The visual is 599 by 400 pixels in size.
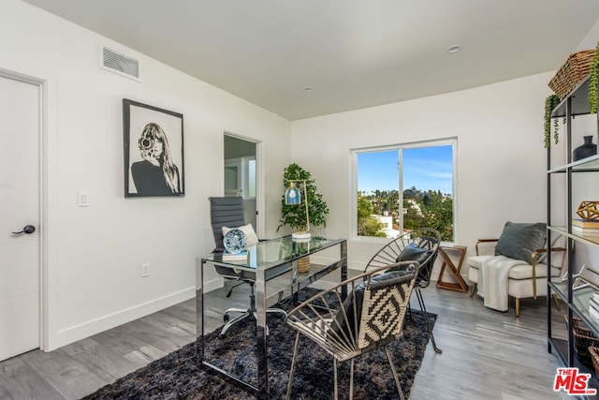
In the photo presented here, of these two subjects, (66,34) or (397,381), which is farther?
(66,34)

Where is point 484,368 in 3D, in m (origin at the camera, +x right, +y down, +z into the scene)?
(1.25, 1.14, 1.88)

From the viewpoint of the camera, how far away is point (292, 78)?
3301mm

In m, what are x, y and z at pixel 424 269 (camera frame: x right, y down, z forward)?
(0.98, 0.55, 2.20)

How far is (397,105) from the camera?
412 centimetres

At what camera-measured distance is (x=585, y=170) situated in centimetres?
185

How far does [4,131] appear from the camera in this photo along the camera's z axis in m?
2.03

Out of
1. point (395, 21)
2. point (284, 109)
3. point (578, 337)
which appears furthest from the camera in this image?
point (284, 109)

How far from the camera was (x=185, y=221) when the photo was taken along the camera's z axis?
320 centimetres

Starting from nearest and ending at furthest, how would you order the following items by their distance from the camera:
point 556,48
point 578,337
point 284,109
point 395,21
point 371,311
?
point 371,311
point 578,337
point 395,21
point 556,48
point 284,109

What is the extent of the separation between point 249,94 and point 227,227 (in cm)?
189

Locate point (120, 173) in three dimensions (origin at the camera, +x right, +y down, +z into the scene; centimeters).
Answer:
(-167, -24, 260)

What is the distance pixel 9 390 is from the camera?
1706 millimetres

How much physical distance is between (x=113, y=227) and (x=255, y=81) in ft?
7.24

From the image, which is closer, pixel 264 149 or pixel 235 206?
pixel 235 206

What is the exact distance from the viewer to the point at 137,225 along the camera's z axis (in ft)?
8.97

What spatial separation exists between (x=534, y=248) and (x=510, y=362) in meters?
1.46

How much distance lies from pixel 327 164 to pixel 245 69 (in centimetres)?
214

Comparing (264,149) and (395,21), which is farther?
(264,149)

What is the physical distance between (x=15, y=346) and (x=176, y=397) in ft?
4.80

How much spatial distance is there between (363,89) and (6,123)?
3.48m

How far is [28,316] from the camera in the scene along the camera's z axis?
2.14 m

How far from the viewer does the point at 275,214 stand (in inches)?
185
